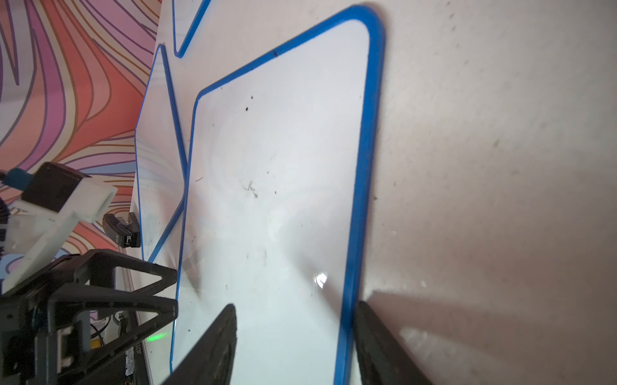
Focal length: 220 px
In the end effector's own frame, reaching the whiteboard at (x=286, y=118) takes a move of 0 in to the left, 3 in up and 3 in forward.
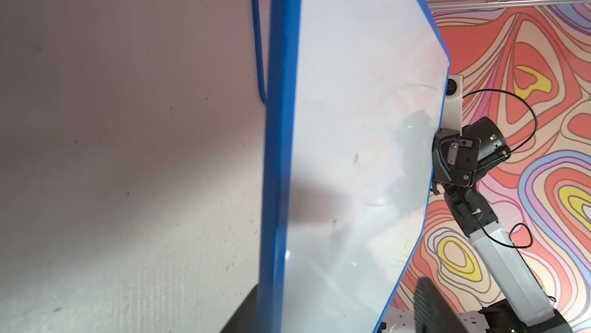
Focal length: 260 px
In the end effector's own frame, reaching the whiteboard at (x=360, y=56) takes a move of 0 in to the right, 3 in up and 1 in forward.
